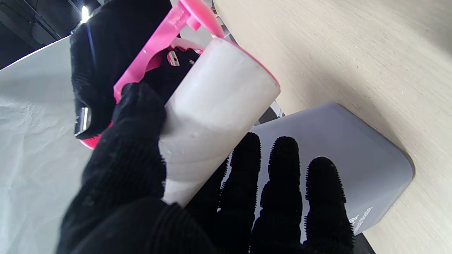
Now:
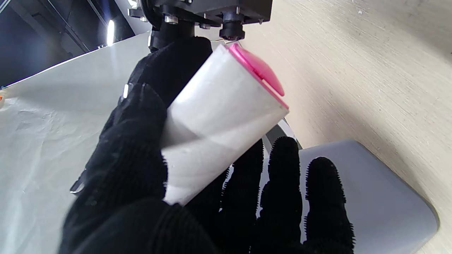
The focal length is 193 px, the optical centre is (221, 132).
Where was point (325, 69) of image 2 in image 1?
[305, 32]
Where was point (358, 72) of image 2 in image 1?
[336, 30]
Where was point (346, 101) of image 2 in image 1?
[326, 63]
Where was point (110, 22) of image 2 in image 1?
[83, 7]
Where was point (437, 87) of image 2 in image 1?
[410, 33]
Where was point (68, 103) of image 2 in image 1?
[46, 95]
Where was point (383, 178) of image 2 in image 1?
[363, 134]
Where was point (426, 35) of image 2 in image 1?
out of view
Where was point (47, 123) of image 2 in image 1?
[26, 117]
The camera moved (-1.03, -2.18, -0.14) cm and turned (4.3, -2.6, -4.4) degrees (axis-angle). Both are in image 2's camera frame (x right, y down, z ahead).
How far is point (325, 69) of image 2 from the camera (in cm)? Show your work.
Same point in image 1: (305, 32)
Lens distortion: small
Without the rotation = (305, 32) rotated by (-4.3, 2.6, 4.4) degrees = (319, 55)
Parallax in y = 55 - 69 = -14 px
Pixels from centre = 55 - 132 = -77 px
Depth = (focal length × move down - pixels from centre × move ahead) / parallax = (193 × (-2.18) - (-77) × (-0.14)) / (-14) = (-420.74 - 10.78) / (-14) = -431.52 / (-14) = 30.8 cm
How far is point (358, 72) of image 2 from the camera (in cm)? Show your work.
Same point in image 1: (336, 30)
Lens distortion: small
Without the rotation = (336, 30) rotated by (-4.3, 2.6, 4.4) degrees = (351, 54)
Parallax in y = 54 - 72 = -18 px
Pixels from centre = 54 - 132 = -78 px
Depth = (focal length × move down - pixels from centre × move ahead) / parallax = (193 × (-2.18) - (-78) × (-0.14)) / (-18) = (-420.74 - 10.92) / (-18) = -431.66 / (-18) = 24.0 cm
